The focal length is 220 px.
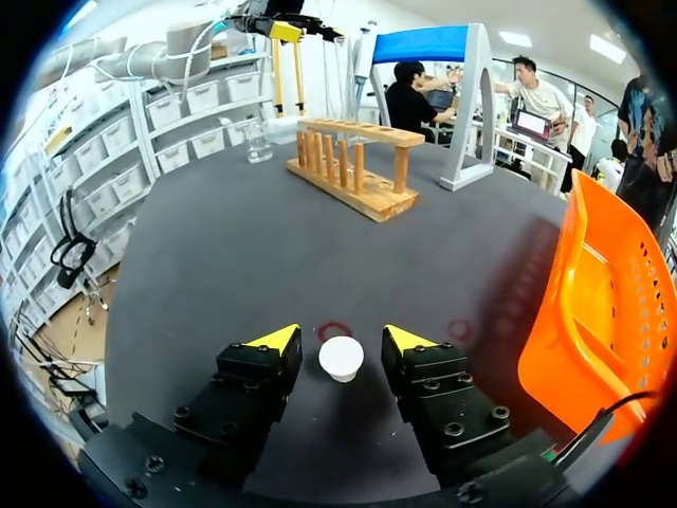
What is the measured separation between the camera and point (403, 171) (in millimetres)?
227

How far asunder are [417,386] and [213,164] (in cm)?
63.5

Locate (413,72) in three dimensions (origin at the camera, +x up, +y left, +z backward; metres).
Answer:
(1.257, -0.505, -1.186)

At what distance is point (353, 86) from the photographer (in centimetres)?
40.1

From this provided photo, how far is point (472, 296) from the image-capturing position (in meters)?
0.147

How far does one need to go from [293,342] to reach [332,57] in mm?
3038

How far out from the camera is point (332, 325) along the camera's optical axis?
14.1cm

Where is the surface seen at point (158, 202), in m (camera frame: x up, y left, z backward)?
(0.096, 0.396, -0.350)

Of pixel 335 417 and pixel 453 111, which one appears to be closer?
pixel 335 417

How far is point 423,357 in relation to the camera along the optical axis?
2.82 inches

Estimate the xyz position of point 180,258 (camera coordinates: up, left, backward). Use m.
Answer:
(-0.013, 0.184, -0.204)

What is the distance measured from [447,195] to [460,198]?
1.8cm

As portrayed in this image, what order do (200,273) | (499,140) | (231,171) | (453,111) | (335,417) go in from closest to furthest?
1. (335,417)
2. (200,273)
3. (231,171)
4. (499,140)
5. (453,111)

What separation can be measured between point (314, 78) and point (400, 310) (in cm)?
280.4

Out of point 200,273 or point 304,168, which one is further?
point 304,168

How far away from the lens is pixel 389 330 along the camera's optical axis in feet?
0.318

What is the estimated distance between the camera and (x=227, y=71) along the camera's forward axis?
1.433m

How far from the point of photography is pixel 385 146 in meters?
0.471

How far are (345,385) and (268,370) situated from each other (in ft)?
0.198

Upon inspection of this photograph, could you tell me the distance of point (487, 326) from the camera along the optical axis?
126mm

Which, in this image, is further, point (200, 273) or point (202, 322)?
point (200, 273)

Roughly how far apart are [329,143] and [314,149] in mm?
31

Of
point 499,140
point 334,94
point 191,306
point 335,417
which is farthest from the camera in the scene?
point 334,94
